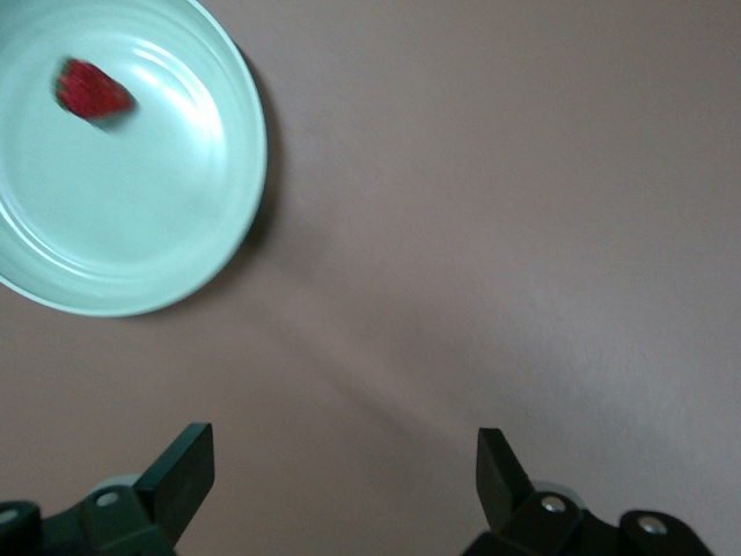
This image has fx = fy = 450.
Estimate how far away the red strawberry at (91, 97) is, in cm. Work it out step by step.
True size ≈ 2.7 cm
Edges: (81, 116), (104, 73)
Apparent size = √((104 - 81)² + (116 - 73)²) = 49 px
Depth = focal length · true size / apparent size = 450 · 2.7 / 49 = 24.8 cm
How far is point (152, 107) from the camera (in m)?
0.268
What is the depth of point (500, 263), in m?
0.288
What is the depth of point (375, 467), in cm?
30.7
